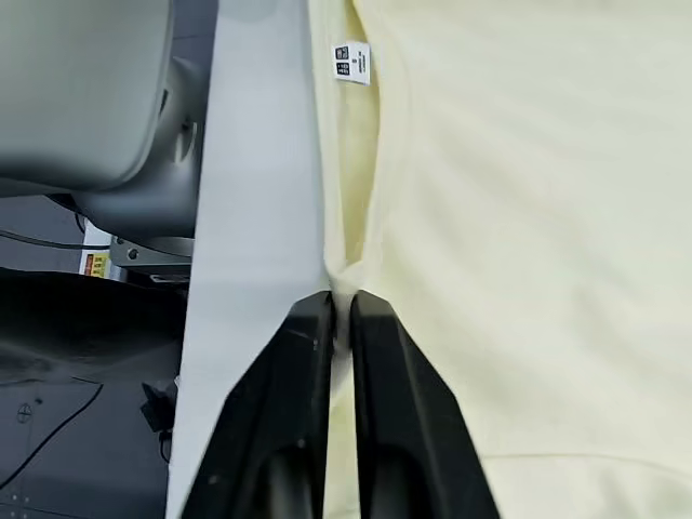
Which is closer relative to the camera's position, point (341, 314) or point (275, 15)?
point (341, 314)

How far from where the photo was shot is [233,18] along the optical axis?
0.601 ft

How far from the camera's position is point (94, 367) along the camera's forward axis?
33.3 centimetres

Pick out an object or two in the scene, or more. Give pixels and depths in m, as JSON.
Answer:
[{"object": "small label", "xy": [353, 62], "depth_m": 0.151}]

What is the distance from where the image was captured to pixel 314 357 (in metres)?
0.065

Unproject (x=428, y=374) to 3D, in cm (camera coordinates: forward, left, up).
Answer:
(6.5, -1.6, -1.9)

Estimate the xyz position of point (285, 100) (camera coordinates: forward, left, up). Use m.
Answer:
(0.168, 0.030, 0.091)

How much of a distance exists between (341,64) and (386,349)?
14.1 cm

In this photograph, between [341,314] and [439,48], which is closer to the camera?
[341,314]

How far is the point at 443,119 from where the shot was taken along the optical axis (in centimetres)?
15.2

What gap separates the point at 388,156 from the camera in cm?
14.7

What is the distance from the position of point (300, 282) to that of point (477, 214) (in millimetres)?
83

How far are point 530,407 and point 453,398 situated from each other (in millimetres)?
84

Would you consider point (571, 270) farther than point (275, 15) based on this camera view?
No

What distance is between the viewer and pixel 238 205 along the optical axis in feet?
0.521

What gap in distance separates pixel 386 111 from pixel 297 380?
0.431 ft

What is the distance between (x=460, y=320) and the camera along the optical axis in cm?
13.2

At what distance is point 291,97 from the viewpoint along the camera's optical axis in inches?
6.60
